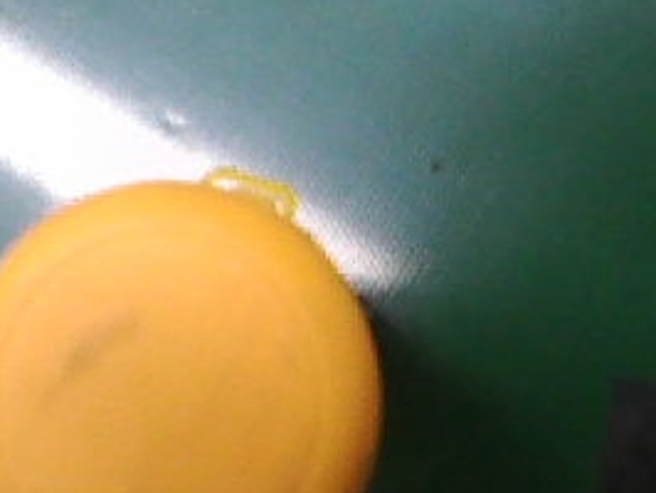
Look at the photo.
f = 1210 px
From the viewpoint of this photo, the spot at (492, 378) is 18 centimeters away.
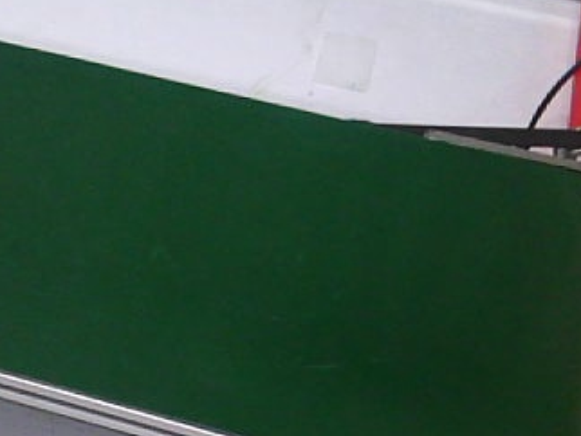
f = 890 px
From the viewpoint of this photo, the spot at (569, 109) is 48 centimeters away.
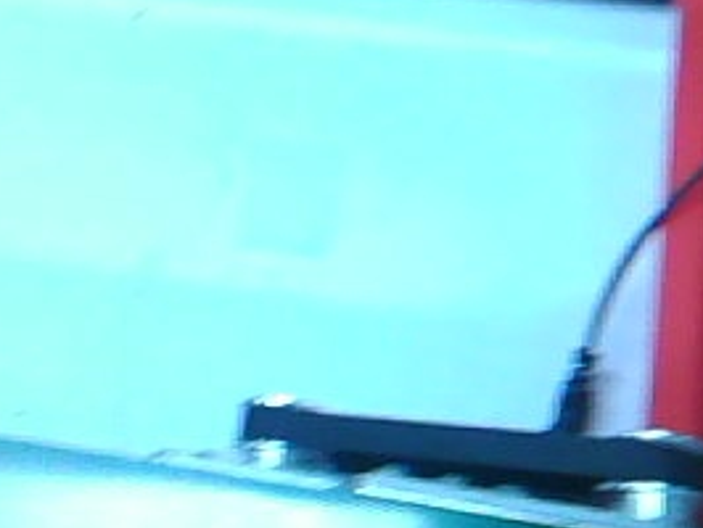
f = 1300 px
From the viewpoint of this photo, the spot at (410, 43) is 43 centimeters away.
